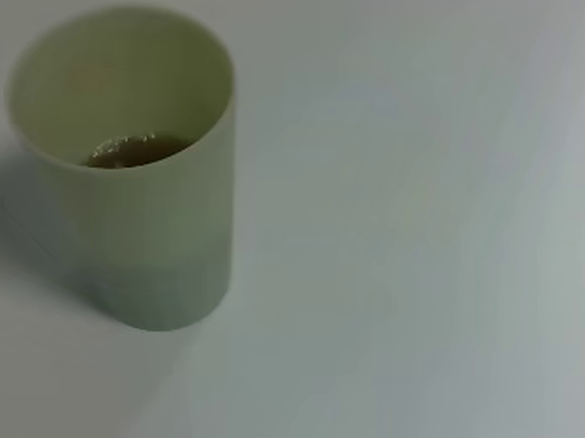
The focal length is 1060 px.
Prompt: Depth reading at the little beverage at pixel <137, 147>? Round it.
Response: 38 centimetres

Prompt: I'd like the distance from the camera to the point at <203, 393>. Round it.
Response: 38 centimetres

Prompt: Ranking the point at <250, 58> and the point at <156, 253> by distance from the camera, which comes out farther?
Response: the point at <250, 58>

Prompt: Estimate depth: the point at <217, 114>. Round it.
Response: 36 centimetres

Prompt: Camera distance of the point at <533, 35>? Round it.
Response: 51 centimetres

